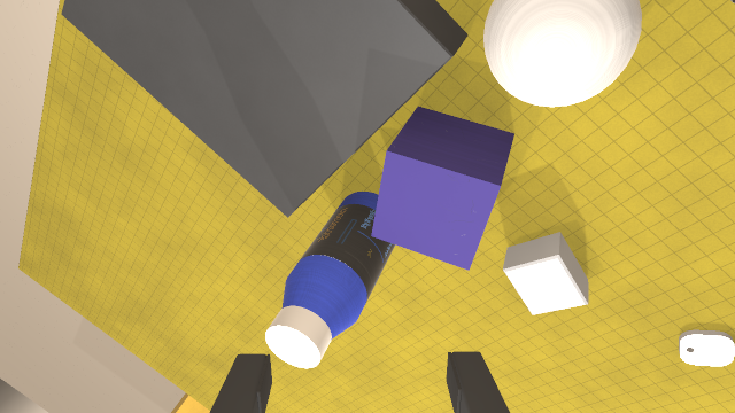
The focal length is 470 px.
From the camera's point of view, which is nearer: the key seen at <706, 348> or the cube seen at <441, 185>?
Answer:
Should be the cube.
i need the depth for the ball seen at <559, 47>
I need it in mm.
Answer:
I'd estimate 161 mm.
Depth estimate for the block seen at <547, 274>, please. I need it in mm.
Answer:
Somewhere near 257 mm.
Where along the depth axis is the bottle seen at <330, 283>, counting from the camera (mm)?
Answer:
Maybe 237 mm.
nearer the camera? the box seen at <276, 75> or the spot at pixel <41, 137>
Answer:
The closer one is the box seen at <276, 75>.
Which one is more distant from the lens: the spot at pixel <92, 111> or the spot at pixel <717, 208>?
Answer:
The more distant is the spot at pixel <92, 111>.
